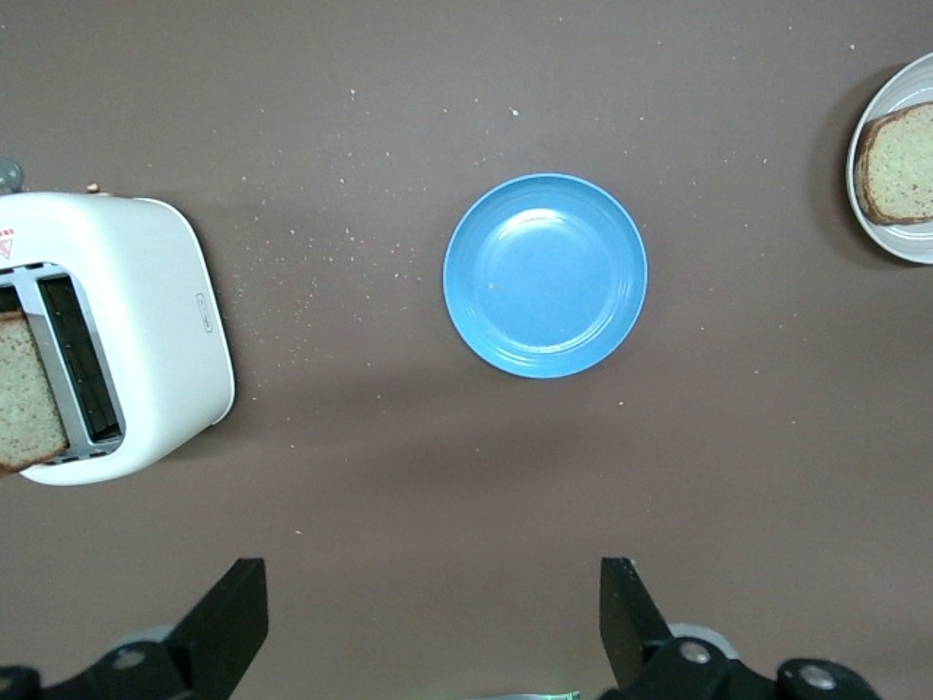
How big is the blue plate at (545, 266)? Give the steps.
Actual span ≈ 19.7 cm
Edges: (443, 275), (646, 275)
Span in the image = 646 − 443 = 203 px
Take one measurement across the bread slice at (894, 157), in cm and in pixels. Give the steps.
Actual span ≈ 10.3 cm
Edges: (894, 113), (894, 223)
Span in the image = 223 − 113 = 110 px
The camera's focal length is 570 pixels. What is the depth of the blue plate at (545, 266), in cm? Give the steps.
Distance = focal length × actual span / span in the image = 570 × 19.7 / 203 = 55.3 cm
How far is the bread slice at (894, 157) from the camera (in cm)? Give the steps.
Distance = focal length × actual span / span in the image = 570 × 10.3 / 110 = 53.4 cm
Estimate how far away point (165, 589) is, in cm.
63.4
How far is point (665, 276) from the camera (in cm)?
57.2
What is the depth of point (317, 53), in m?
0.524
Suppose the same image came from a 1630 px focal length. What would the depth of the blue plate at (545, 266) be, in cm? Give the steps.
Distance = focal length × actual span / span in the image = 1630 × 19.7 / 203 = 158.2 cm
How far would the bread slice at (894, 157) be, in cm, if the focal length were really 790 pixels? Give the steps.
Distance = focal length × actual span / span in the image = 790 × 10.3 / 110 = 74.0 cm
